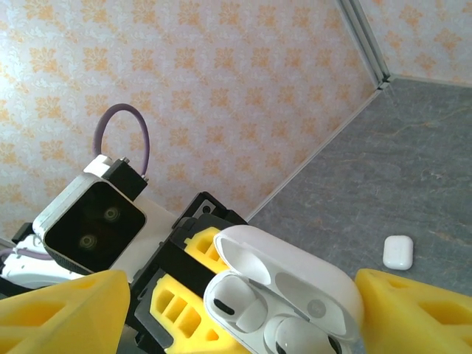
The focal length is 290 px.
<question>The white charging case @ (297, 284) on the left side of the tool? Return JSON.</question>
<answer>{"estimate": false}</answer>
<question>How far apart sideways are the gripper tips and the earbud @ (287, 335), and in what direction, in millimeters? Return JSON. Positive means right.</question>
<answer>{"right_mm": 16}</answer>
